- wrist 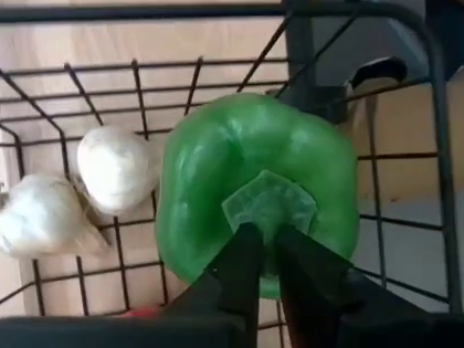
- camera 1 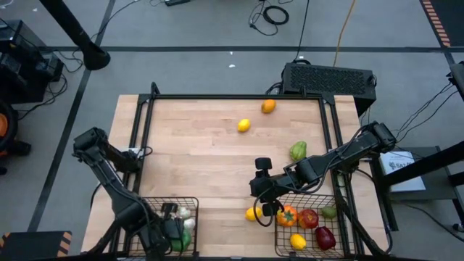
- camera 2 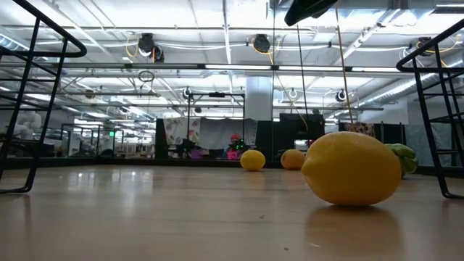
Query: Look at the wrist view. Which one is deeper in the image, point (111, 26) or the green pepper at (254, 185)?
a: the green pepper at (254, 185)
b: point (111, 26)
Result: b
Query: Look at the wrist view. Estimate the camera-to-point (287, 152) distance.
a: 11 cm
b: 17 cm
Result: a
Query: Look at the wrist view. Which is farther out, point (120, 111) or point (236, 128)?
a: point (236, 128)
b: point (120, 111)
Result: b
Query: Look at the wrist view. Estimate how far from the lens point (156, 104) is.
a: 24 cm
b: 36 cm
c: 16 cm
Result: a
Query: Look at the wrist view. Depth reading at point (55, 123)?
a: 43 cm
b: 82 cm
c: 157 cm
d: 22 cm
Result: d
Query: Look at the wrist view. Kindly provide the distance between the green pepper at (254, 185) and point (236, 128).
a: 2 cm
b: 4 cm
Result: a
